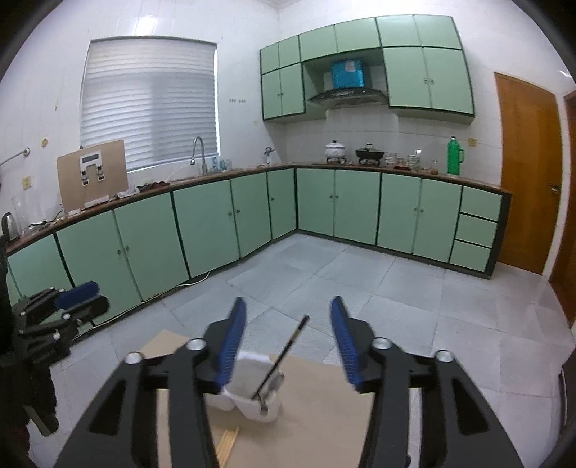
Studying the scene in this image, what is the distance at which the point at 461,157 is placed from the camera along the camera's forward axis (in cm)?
134.5

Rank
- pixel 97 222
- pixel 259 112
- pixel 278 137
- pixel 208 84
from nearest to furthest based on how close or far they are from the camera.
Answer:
1. pixel 97 222
2. pixel 208 84
3. pixel 259 112
4. pixel 278 137

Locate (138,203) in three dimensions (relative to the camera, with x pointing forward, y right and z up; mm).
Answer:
(1186, -974, 265)

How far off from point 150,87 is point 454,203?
112.71 inches

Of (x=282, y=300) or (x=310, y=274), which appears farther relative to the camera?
(x=310, y=274)

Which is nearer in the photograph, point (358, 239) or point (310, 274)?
point (310, 274)

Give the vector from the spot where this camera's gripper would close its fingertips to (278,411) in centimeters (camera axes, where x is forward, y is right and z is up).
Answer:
(17.7, -1.7, -25.4)

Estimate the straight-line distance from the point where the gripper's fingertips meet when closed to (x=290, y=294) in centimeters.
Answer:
142.8

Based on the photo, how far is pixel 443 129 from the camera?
5.352 ft

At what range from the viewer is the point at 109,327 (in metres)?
1.105

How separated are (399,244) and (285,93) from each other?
6.878 ft

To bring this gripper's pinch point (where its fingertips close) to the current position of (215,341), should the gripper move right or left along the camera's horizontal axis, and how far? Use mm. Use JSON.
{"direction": "left", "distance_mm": 34}

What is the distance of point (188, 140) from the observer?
186.0cm

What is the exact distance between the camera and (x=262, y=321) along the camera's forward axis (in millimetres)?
1272

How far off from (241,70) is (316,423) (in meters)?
3.044

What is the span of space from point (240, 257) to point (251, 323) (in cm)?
83.9

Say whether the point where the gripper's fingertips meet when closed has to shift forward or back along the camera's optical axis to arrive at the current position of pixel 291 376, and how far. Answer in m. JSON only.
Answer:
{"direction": "forward", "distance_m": 0.255}

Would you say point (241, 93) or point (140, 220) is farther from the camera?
point (241, 93)

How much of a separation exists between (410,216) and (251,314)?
5.021 ft

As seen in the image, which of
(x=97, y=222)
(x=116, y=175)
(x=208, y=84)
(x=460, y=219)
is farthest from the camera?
(x=208, y=84)

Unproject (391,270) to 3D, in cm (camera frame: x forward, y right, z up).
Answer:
(172.2, 87.7, -21.6)

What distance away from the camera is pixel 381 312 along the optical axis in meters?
1.267

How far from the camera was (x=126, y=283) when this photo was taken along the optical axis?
1210 millimetres

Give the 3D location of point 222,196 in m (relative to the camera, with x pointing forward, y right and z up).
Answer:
(1.689, -0.523, 0.386)

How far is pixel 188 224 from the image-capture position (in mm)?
1518

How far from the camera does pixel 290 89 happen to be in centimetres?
209.9

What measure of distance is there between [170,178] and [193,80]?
108.2 centimetres
